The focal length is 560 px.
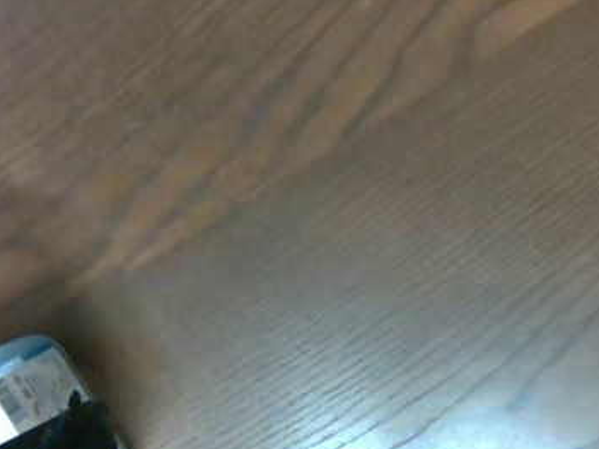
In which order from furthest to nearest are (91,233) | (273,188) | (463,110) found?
(91,233)
(273,188)
(463,110)

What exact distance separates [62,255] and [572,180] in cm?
28.5

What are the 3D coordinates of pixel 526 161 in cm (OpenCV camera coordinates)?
(12.0, -3.4, 28.0)

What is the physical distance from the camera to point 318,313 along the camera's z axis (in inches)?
12.22

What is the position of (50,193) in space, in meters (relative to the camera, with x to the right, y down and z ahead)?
(-0.136, -0.016, 0.333)

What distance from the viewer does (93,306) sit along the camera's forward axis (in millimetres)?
335

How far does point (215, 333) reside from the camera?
323mm

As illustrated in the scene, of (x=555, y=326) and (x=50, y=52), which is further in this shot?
(x=50, y=52)

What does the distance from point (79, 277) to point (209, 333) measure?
0.080 meters

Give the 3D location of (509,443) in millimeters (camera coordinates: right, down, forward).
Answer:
(120, 125, 297)

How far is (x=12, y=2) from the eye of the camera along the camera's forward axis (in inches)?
12.79

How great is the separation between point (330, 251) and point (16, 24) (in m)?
0.207

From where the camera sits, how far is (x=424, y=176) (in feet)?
0.956

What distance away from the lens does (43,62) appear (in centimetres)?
32.5

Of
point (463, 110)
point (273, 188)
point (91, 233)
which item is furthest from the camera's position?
point (91, 233)

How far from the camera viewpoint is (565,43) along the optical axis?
271 mm

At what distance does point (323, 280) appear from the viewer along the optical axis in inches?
12.12

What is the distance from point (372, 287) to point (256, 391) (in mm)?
91

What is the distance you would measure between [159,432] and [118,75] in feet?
0.667

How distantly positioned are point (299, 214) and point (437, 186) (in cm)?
7.6

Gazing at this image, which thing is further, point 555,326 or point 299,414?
point 299,414

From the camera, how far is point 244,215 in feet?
1.026

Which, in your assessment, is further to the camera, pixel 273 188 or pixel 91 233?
pixel 91 233
